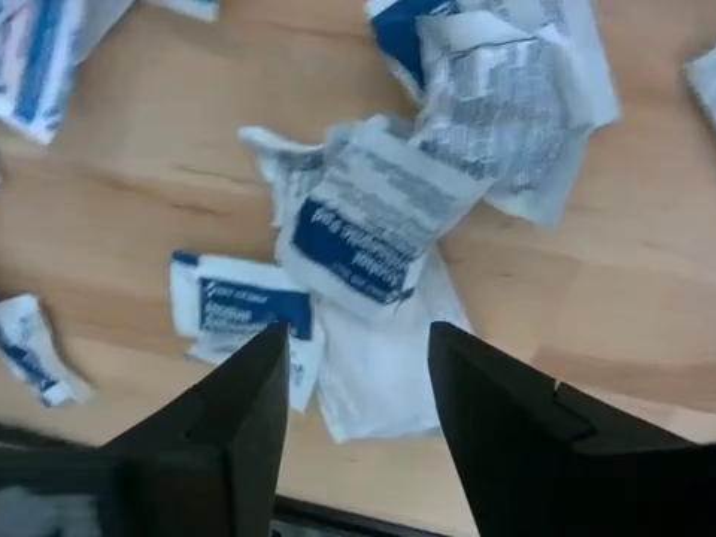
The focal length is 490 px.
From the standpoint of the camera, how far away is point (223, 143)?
12.8 cm

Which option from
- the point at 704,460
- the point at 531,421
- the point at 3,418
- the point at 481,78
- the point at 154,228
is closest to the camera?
the point at 704,460

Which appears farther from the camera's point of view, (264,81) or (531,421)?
(264,81)

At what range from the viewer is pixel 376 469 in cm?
19.1

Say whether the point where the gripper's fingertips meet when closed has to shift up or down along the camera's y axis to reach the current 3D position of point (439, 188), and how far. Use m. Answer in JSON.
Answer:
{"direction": "up", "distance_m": 0.035}

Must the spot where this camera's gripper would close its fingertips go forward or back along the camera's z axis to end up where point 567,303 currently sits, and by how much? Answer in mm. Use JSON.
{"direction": "forward", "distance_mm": 30}

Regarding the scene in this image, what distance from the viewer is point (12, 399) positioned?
8.04 inches

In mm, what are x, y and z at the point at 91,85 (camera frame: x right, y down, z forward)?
(-71, -49, 124)

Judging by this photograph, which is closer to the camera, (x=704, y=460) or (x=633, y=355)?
(x=704, y=460)

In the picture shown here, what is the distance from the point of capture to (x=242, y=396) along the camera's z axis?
7.0cm

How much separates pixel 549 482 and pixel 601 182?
0.082 m

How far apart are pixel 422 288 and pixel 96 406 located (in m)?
0.151

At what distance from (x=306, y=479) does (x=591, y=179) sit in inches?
6.17

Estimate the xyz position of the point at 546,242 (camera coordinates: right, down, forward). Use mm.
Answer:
(50, -7, 131)

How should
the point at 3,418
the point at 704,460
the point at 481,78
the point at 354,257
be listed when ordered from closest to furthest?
1. the point at 704,460
2. the point at 481,78
3. the point at 354,257
4. the point at 3,418

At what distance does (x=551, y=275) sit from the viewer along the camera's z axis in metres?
0.136

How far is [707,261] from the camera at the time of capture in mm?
128

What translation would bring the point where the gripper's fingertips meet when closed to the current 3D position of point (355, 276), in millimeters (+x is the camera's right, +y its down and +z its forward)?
(-4, -16, 18)

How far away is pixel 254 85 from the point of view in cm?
11.8

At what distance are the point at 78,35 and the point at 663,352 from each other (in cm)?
17.7

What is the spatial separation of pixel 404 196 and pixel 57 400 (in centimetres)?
17.4

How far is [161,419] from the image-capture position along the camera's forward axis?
63 millimetres

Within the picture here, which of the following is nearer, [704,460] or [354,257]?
[704,460]

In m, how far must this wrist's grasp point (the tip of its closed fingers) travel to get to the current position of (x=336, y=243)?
0.030

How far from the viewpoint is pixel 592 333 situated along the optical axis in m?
0.144

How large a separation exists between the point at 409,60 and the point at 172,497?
0.311 feet

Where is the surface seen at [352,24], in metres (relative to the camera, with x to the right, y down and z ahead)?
(-0.001, -0.055, 0.108)
